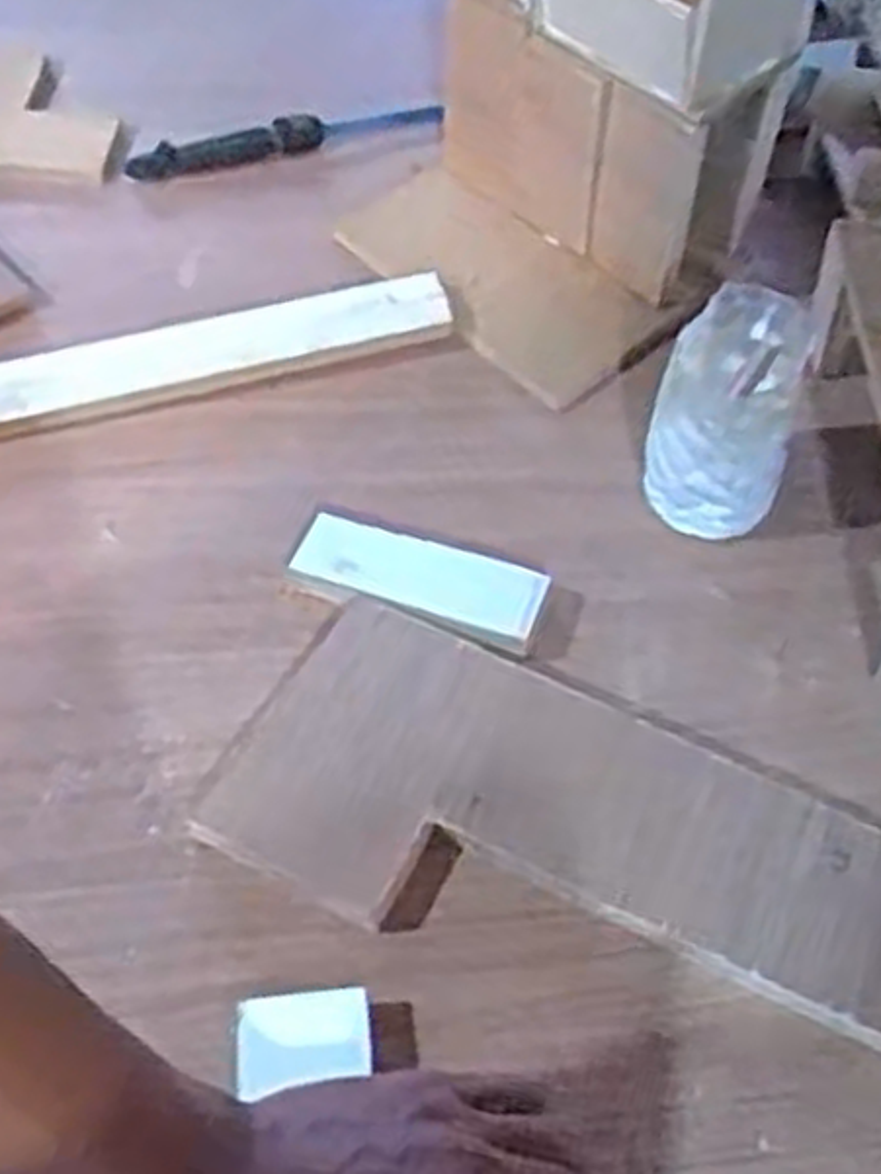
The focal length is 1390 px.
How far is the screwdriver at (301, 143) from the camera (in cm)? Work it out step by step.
Edge pixels: (123, 168), (441, 106)
Real size across the view: about 18.8 cm
Apparent size = sqrt((441 - 123)^2 + (168 - 106)^2) = 324 px
Depth = focal length * real size / apparent size = 1390 * 18.8 / 324 = 80.7 cm
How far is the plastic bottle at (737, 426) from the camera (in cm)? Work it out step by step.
Edge pixels: (753, 283), (692, 538)
Real size across the view: about 12.3 cm
Apparent size = sqrt((753 - 692)^2 + (538 - 283)^2) = 262 px
Depth = focal length * real size / apparent size = 1390 * 12.3 / 262 = 65.3 cm
